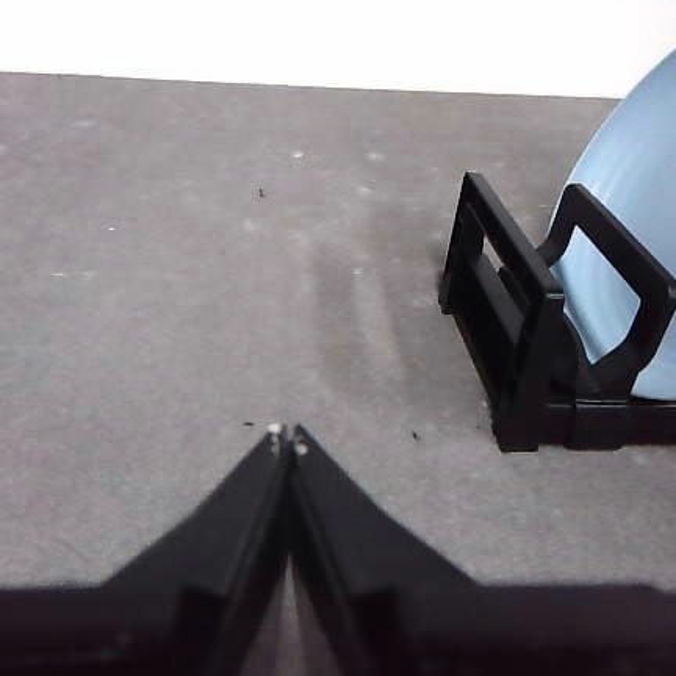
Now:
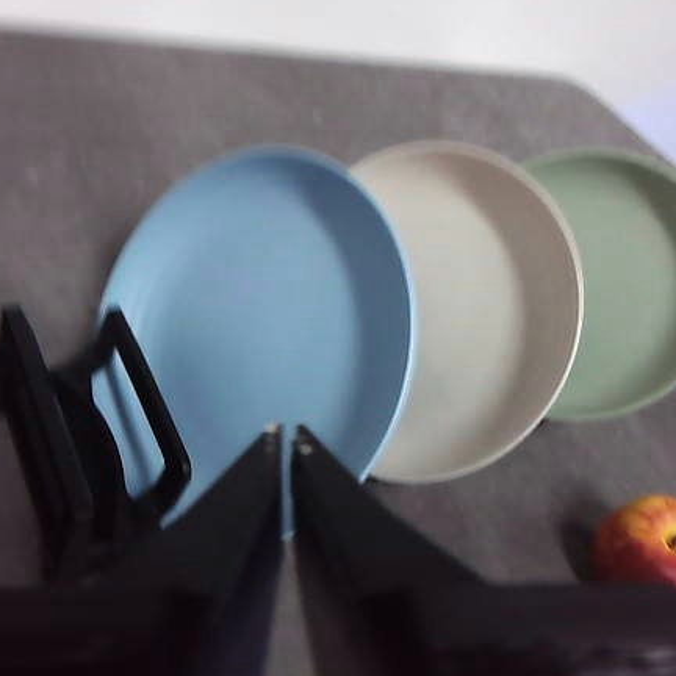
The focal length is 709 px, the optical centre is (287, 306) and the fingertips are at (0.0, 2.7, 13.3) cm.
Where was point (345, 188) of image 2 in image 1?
out of view
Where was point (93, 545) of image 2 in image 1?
[550, 398]
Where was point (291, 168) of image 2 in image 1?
out of view
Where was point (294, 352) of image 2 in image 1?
out of view
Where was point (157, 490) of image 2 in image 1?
[629, 339]
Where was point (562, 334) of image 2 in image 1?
out of view
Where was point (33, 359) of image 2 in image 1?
[497, 208]
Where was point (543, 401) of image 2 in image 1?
out of view
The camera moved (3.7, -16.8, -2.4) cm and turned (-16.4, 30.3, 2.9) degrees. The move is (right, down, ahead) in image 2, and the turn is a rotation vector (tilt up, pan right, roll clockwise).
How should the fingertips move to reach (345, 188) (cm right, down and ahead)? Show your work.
Match in image 1: out of view, so can't triangulate
Depth ≈ 35.2 cm
Right of the camera = (x - centre x) × depth / focal length = (345 - 287) × 35.2 / 709 = 2.9 cm
Down from the camera = (y - centre y) × depth / focal length = (188 - 306) × 35.2 / 709 = -5.9 cm
From the fingertips = (right, down, depth) - fingertips = (2.9, -5.9, 35.2) - (0.0, 2.7, 13.3) = (2.9, -8.6, 21.9) cm
Would the fingertips close on that exact spot? no
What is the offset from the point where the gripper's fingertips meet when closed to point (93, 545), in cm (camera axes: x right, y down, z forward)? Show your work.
Match in image 1: (550, 398)
Lens distortion: small
With the camera's turn undone = (550, 398) rotated by (16.4, -30.3, -2.9) degrees = (160, 186)
Shift in y = 186 - 545 = -359 px
Pixels from centre = 186 - 306 = -120 px
Depth = (focal length × move down - pixels from centre × move ahead) / shift = (709 × (-16.8) - (-120) × (-2.4)) / (-359) = (-11911.2 - 288) / (-359) = -12199.2 / (-359) = 34.0 cm
Right of the camera = (x - centre x) × depth / focal length = (93 - 287) × 34.0 / 709 = -9.3 cm
Down from the camera = (y - centre y) × depth / focal length = (545 - 306) × 34.0 / 709 = 11.5 cm
From the fingertips = (right, down, depth) - fingertips = (-9.3, 11.5, 34.0) - (0.0, 2.7, 13.3) = (-9.3, 8.8, 20.7) cm
Would the fingertips close on that exact spot? no
